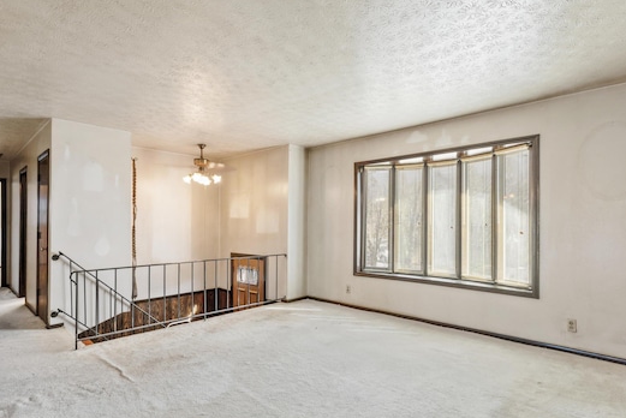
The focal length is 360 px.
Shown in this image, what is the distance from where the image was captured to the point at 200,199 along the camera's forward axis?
7.10 m

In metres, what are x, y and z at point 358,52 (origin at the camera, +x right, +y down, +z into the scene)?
(0.35, -1.17, 2.74)

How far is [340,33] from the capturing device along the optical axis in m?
2.47

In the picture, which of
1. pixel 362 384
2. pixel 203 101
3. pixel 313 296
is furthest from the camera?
pixel 313 296

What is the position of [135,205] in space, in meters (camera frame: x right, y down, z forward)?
(-2.98, -0.04, 6.20)

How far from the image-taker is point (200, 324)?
466 centimetres

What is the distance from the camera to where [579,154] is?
3.46 metres

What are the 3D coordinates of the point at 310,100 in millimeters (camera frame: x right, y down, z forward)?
(-19, -1129, 3828)

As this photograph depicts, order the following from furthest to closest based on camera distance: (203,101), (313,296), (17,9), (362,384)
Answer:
(313,296) → (203,101) → (362,384) → (17,9)

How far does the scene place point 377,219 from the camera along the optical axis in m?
5.46

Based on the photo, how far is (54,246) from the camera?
14.9ft

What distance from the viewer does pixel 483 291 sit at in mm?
4080

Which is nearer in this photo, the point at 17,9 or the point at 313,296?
the point at 17,9

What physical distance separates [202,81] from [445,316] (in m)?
3.80

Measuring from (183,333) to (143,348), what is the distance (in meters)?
0.57

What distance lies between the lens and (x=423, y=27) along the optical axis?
2386 millimetres

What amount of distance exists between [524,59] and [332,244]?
3693 mm

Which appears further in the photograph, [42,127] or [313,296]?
[313,296]

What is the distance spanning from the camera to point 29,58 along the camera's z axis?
2.92 meters

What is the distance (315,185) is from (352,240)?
1209 millimetres

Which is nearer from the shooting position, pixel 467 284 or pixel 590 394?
pixel 590 394

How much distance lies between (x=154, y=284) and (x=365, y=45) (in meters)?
5.45

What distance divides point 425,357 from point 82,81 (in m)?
4.07
